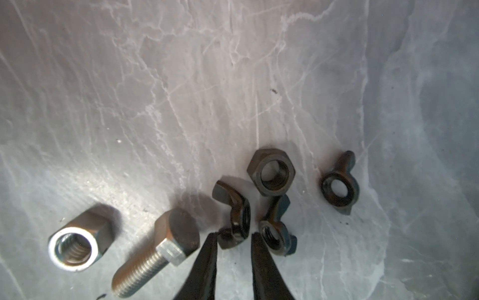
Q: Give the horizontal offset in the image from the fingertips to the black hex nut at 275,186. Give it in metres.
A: Something like 0.025 m right.
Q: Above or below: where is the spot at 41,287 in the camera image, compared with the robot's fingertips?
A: In the camera image, the spot at 41,287 is below the robot's fingertips.
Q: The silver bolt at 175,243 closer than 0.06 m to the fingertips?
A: yes
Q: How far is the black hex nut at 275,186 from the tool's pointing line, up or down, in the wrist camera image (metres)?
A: 0.025 m up relative to the gripper axis.
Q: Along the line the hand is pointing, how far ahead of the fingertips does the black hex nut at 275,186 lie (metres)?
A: Roughly 0.014 m.
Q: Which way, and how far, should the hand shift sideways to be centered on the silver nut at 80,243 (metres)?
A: Something like 0.081 m left.
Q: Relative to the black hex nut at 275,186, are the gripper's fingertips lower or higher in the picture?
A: The gripper's fingertips are lower in the picture.
